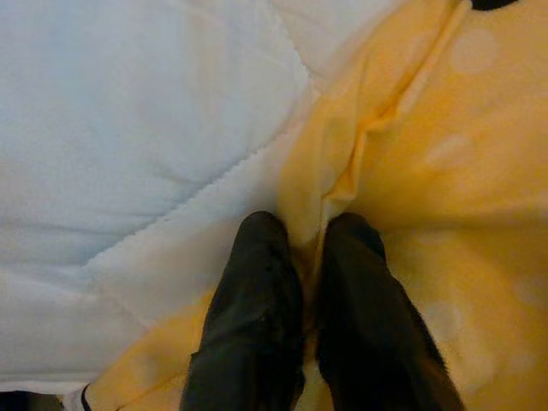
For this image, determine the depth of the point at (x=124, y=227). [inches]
3.7
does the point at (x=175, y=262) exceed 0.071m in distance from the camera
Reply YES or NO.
YES
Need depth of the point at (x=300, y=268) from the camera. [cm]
8.0
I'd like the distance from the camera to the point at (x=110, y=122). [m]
0.084
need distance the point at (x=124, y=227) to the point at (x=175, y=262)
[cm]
1.7
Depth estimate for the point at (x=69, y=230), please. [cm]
9.1
